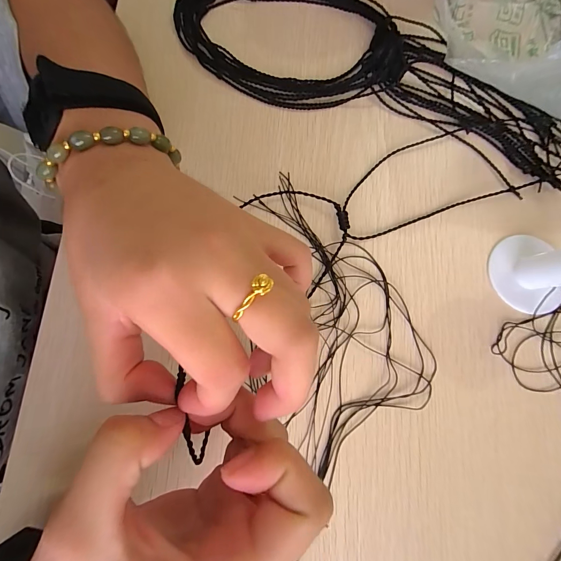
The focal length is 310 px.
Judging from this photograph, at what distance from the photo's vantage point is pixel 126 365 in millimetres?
130

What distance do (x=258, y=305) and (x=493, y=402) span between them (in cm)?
20.1

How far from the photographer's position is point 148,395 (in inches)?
5.28

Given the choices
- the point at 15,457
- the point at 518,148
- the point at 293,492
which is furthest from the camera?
the point at 518,148

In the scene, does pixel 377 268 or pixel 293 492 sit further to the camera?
pixel 377 268

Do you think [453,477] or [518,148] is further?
[518,148]

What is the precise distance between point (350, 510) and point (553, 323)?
0.617ft

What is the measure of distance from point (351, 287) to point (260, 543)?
0.490 ft

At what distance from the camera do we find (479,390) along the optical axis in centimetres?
21.7

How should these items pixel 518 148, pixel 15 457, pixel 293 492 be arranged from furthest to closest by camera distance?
pixel 518 148, pixel 15 457, pixel 293 492

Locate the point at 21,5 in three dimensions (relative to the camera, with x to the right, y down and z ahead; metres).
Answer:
(-0.160, -0.171, 0.175)

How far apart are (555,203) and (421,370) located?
0.171m

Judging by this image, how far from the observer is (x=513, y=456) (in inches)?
8.45

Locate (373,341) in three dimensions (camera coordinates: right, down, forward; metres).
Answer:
(0.065, 0.040, 0.218)

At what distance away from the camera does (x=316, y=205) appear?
0.228m

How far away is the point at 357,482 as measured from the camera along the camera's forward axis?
0.207 metres

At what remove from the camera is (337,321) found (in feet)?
0.716

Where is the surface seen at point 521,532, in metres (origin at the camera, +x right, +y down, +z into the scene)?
(0.150, 0.154, 0.208)

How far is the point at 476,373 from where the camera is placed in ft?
0.713

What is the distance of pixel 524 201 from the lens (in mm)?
236

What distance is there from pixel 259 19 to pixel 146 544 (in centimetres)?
34.6

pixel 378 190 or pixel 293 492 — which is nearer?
pixel 293 492

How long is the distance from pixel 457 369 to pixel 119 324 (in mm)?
211
